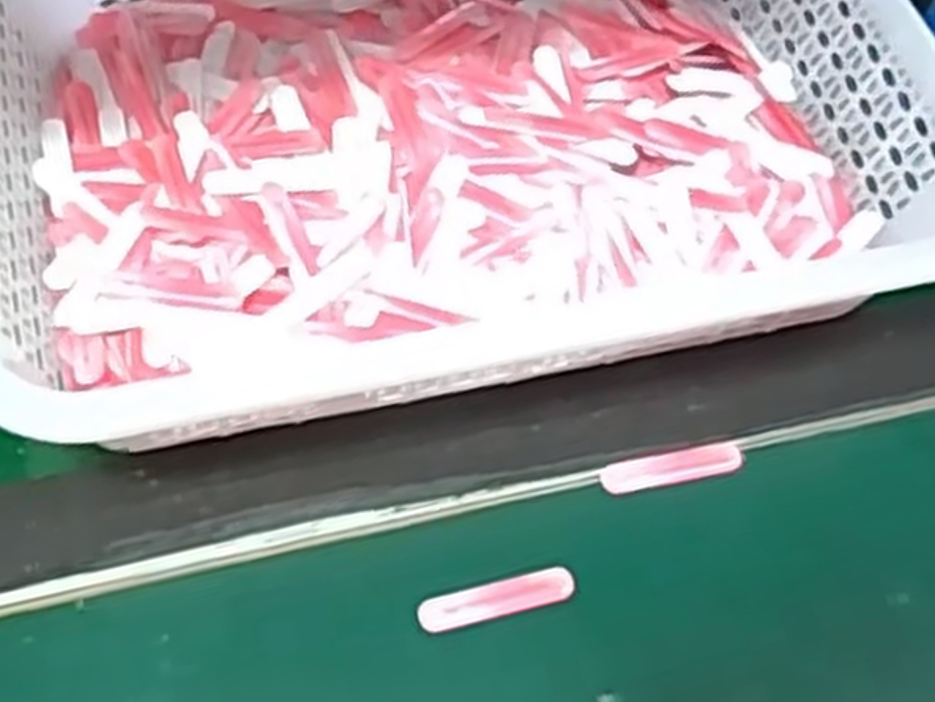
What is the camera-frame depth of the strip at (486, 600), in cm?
38.5
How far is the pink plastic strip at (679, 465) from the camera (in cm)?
41.7
